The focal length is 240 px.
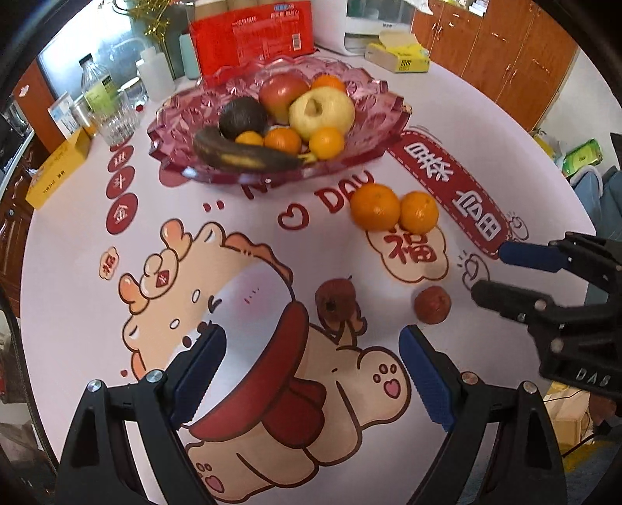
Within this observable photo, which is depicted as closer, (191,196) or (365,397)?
(365,397)

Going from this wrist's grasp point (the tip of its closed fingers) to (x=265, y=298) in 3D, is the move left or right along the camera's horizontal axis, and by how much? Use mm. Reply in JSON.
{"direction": "left", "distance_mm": 35}

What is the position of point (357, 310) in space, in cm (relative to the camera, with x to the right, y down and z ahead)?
(3.9, 3.8, 18.7)

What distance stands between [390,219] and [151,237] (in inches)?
9.27

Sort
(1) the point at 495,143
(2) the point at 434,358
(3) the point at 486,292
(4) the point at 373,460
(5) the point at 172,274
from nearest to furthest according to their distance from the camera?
(2) the point at 434,358 → (3) the point at 486,292 → (4) the point at 373,460 → (5) the point at 172,274 → (1) the point at 495,143

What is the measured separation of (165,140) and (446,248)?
0.305 m

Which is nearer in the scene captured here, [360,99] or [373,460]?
[373,460]

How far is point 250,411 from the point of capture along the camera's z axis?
154 mm

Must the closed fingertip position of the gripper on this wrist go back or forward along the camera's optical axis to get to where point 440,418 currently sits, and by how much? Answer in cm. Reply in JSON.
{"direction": "back", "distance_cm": 6.9}

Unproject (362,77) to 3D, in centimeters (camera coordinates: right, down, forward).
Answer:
(6.9, -24.0, 23.5)

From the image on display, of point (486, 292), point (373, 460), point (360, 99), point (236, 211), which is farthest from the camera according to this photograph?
point (360, 99)

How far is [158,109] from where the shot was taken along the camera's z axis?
12.59 inches

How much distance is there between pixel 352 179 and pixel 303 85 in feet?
0.445

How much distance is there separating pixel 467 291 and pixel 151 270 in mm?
307

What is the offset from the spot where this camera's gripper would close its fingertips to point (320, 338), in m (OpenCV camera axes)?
(0.009, 0.023, 0.048)

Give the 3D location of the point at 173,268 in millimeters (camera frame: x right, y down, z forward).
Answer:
(-127, 5, 198)

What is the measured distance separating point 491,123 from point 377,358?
21.03 inches

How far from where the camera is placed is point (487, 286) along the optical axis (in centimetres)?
11.0

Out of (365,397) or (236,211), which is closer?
(365,397)

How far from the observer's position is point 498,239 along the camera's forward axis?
0.718 ft

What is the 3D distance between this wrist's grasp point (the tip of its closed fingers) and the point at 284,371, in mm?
63

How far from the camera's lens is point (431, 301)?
0.545ft

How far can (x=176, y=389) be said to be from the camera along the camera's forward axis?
0.065m

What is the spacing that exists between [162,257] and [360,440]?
0.239 meters

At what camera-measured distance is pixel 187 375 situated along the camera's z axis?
73 mm

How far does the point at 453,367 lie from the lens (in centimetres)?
7.4

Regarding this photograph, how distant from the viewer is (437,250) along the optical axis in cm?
21.0
